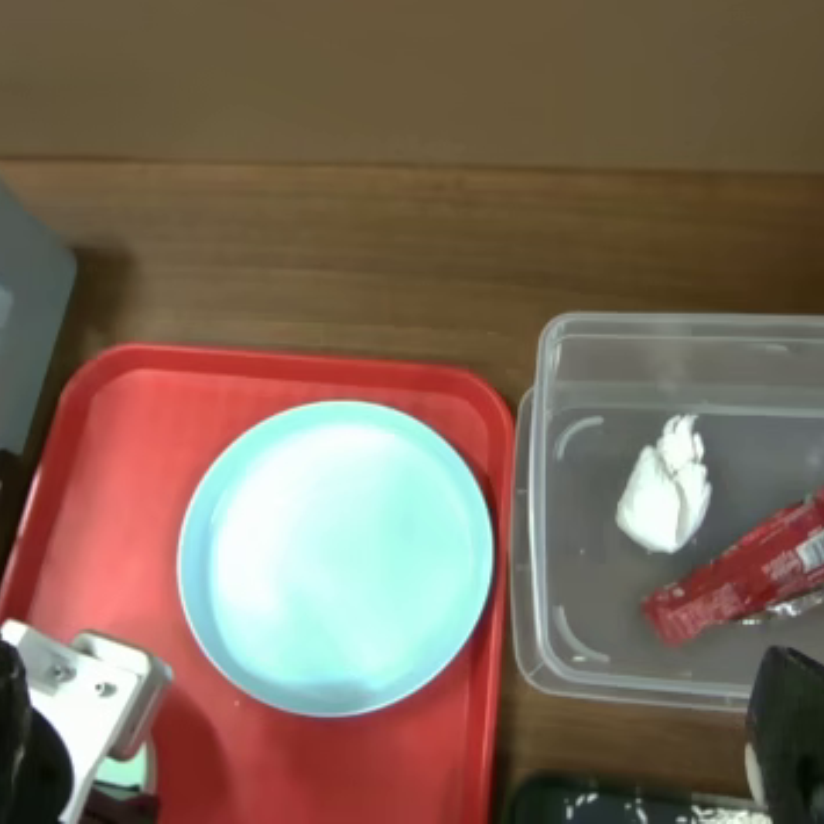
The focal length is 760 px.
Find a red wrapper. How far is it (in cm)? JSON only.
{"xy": [762, 567], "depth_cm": 41.3}
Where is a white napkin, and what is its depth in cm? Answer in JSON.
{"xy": [667, 490], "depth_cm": 41.5}
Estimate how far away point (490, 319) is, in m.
0.51
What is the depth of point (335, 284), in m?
0.54
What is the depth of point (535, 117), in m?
0.52
